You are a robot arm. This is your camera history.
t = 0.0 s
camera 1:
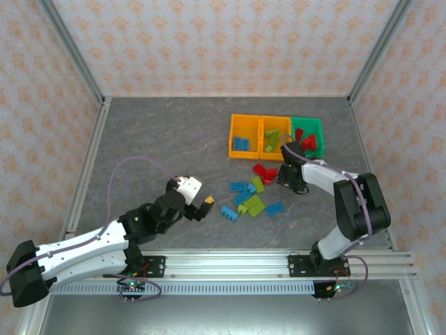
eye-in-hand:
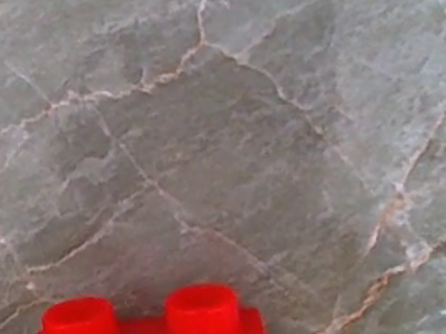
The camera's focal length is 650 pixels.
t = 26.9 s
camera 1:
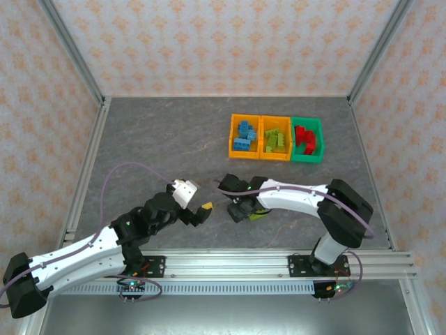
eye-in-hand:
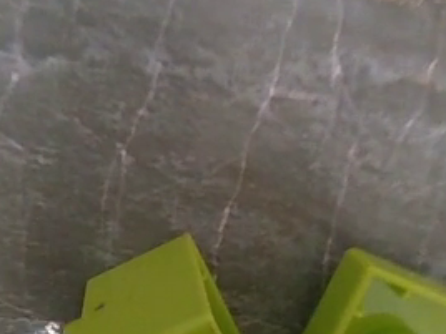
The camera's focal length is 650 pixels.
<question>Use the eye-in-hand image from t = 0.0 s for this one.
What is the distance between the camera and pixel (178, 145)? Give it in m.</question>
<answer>0.089 m</answer>
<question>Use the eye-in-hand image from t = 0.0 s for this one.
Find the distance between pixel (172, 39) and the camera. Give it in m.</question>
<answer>0.087 m</answer>
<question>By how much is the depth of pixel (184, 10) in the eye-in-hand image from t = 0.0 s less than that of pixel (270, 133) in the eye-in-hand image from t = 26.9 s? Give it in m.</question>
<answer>0.020 m</answer>
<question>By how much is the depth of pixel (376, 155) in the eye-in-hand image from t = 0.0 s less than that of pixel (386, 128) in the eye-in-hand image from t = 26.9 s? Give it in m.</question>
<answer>0.020 m</answer>
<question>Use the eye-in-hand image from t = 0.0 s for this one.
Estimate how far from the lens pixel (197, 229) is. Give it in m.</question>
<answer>0.091 m</answer>
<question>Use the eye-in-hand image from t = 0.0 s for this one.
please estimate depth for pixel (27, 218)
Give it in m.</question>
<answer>0.091 m</answer>
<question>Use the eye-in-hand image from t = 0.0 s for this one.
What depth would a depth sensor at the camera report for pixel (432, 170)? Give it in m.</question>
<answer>0.090 m</answer>
